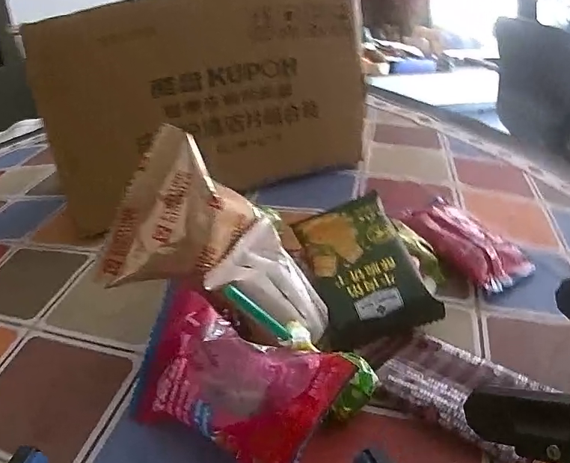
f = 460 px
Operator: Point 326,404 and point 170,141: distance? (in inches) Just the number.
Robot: 4.3
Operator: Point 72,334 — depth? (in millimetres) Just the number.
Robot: 213
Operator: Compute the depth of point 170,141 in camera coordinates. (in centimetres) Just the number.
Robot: 16.7
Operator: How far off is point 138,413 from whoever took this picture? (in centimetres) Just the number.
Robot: 16.8
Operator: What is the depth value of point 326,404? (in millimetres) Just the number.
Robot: 136
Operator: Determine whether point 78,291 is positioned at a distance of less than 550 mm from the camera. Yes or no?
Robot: Yes.
